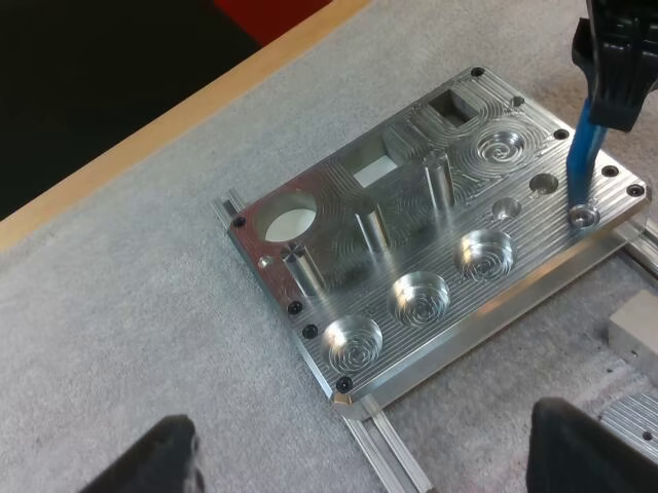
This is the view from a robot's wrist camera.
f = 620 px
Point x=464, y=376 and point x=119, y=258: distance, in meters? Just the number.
0.329

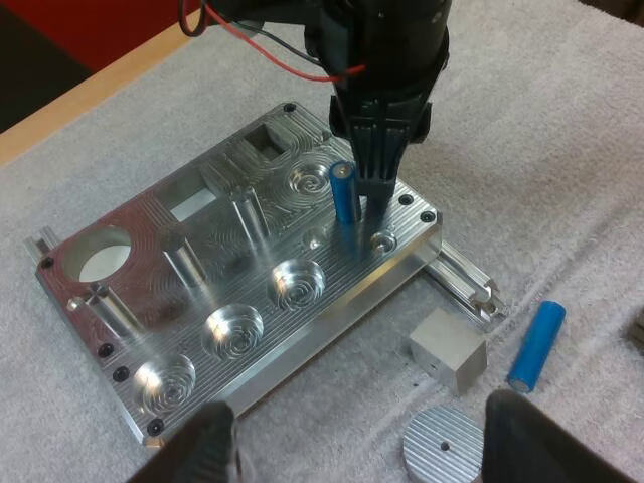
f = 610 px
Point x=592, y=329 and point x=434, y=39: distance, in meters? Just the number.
0.243

